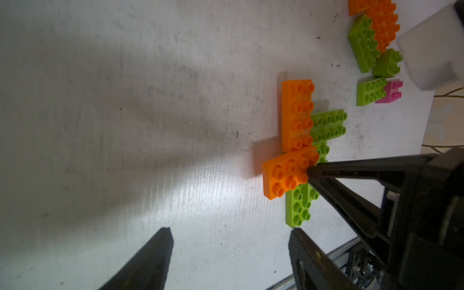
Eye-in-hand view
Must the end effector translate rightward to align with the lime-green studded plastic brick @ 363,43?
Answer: yes
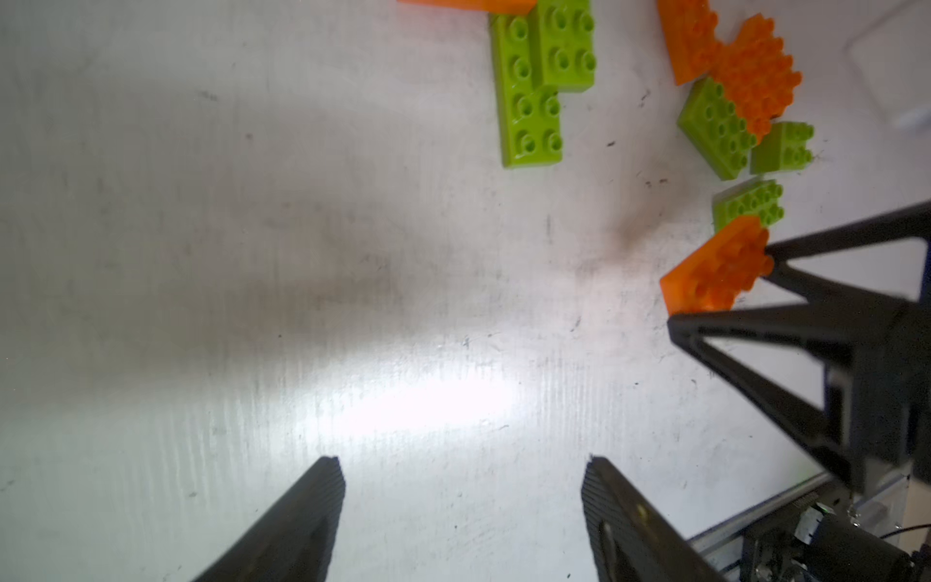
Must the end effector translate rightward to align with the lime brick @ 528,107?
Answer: yes
